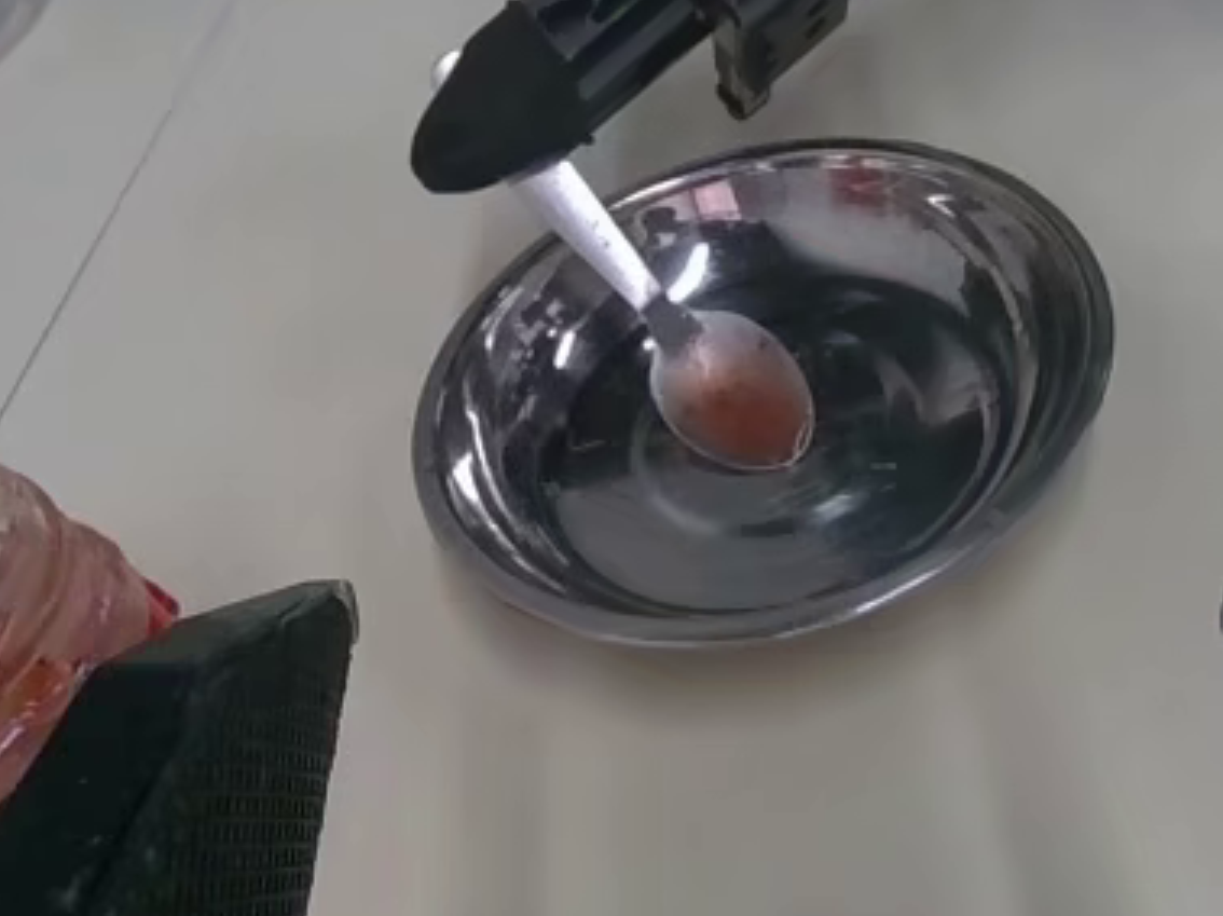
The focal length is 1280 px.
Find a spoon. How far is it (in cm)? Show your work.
Location: (729, 386)
Endpoints: (518, 178), (797, 457)
Span in the image = √((797 − 518)² + (457 − 178)²) = 395 px
Actual span ≈ 8.6 cm
Distance from the camera = focal length × actual span ÷ span in the image = 1280 × 8.6 ÷ 395 = 27.9 cm
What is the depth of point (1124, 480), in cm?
24.0
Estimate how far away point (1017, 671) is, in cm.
21.9
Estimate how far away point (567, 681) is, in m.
0.244
